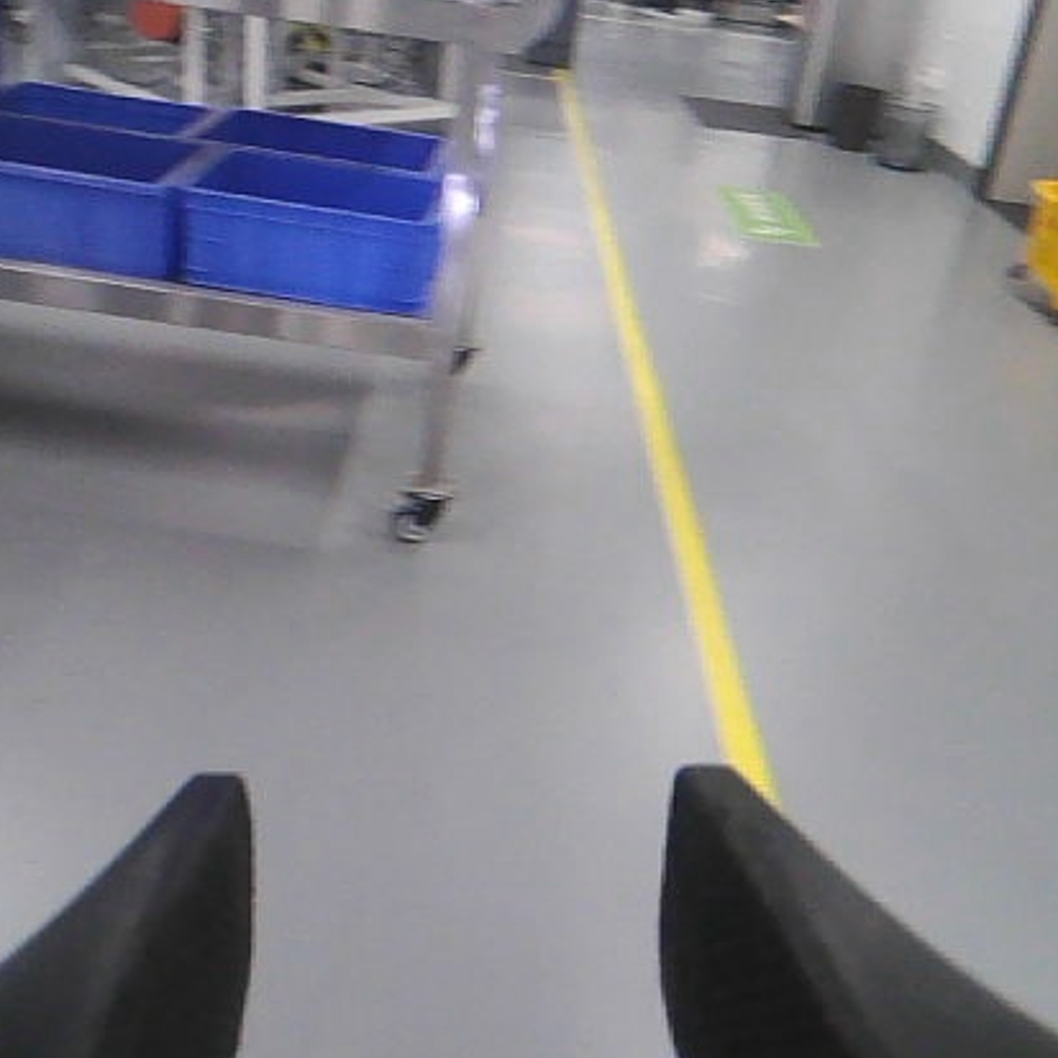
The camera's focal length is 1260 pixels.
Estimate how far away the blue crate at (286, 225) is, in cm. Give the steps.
True size ≈ 42.0 cm
Endpoints: (182, 210), (438, 249)
Apparent size = √((438 − 182)² + (249 − 210)²) = 259 px
Depth = focal length × true size / apparent size = 1260 × 42.0 / 259 = 204.3 cm
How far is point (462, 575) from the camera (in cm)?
214.2
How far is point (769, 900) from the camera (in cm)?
9.3
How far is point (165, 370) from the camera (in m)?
2.74
